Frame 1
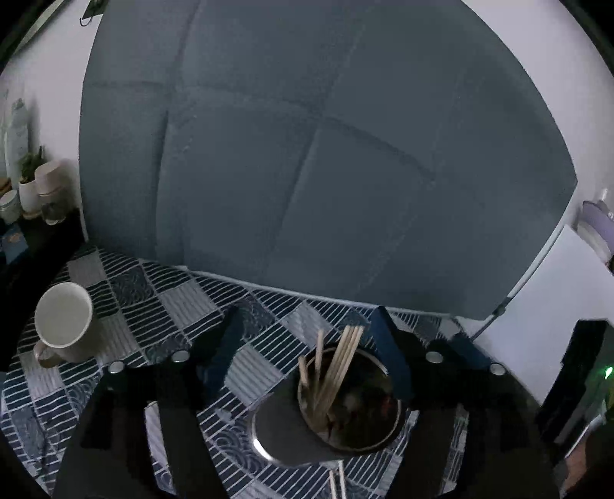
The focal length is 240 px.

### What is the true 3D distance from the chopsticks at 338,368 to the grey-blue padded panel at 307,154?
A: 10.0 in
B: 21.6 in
A

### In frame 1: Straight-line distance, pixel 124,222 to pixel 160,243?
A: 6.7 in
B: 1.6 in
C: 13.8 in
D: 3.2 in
D

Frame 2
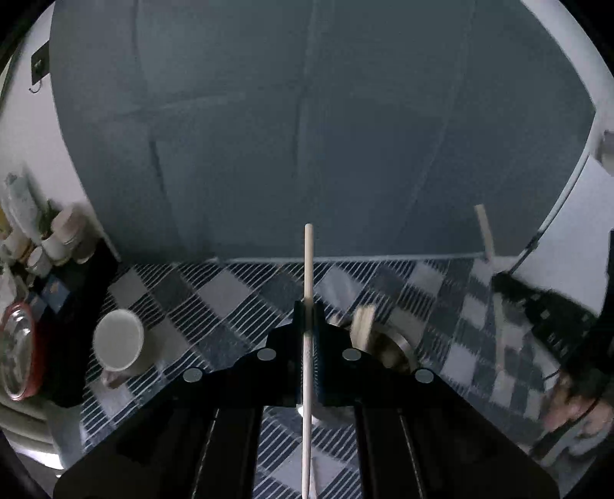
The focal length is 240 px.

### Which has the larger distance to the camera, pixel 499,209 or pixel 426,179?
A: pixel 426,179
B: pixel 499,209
B

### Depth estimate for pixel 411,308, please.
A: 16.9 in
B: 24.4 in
A

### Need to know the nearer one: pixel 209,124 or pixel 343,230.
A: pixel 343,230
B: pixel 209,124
B

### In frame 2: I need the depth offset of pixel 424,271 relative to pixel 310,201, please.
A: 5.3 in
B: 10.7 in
A

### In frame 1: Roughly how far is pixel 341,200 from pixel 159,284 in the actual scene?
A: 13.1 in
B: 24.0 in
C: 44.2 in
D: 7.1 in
A

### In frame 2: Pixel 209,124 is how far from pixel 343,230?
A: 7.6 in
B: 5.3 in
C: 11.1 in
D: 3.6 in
C

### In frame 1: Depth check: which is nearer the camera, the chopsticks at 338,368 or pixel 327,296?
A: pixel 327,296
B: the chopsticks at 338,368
B

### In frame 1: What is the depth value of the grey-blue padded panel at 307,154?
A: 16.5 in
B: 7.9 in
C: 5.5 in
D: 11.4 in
D

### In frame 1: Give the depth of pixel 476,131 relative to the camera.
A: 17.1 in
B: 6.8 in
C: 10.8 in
C

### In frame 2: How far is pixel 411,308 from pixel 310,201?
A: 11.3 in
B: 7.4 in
A

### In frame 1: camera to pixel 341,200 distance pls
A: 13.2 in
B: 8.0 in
A

